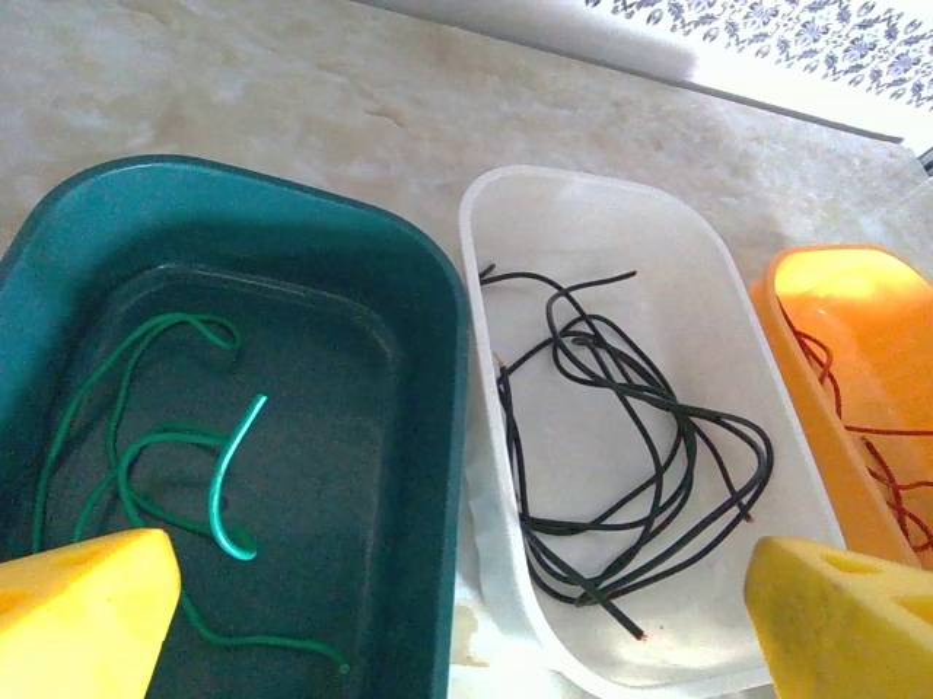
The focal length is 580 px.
Say someone nudges the orange tray near (860, 299) straight toward the middle of the picture. Would it slide right or left?
A. left B. right
=> A
Say someone nudges the orange tray near (860, 299) straight away from the middle of the picture. Would it slide left or right?
A. right B. left
=> A
